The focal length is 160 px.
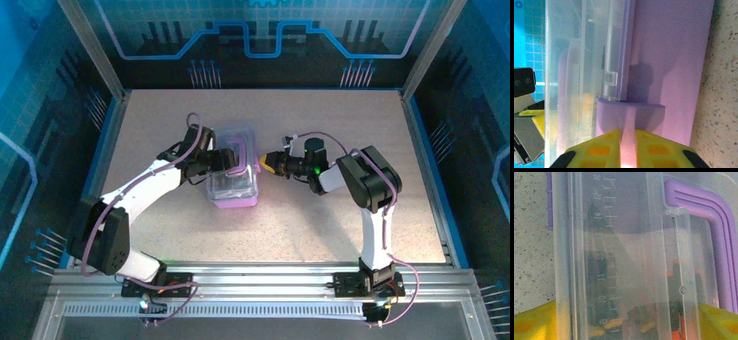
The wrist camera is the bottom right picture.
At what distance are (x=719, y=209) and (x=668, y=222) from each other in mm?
47

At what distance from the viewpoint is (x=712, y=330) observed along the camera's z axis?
0.074 meters

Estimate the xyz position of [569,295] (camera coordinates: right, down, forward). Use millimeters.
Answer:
(-28, 20, 77)

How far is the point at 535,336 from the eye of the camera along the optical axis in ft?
0.213

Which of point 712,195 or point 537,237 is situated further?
point 537,237

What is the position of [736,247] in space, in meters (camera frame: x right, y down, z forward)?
(0.085, -0.006, 0.116)

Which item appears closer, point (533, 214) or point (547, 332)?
point (547, 332)

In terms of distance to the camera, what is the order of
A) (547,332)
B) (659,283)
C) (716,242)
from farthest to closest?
(716,242) > (659,283) > (547,332)

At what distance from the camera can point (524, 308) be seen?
0.167m

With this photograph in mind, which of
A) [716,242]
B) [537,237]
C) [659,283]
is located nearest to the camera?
[659,283]

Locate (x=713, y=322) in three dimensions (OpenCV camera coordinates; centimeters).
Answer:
(4.0, 3.1, 7.1)

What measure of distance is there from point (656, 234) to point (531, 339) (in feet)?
0.275

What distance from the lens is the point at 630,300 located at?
0.093 m

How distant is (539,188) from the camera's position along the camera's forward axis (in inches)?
7.10

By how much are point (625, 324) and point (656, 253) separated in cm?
4.6

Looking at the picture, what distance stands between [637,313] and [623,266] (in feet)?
0.096

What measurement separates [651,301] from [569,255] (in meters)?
0.055

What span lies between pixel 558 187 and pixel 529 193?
4.91 inches

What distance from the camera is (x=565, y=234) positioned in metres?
0.081

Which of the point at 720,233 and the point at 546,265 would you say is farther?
the point at 546,265

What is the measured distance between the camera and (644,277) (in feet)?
0.319

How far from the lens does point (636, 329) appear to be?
91 millimetres

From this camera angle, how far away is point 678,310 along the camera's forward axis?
90mm
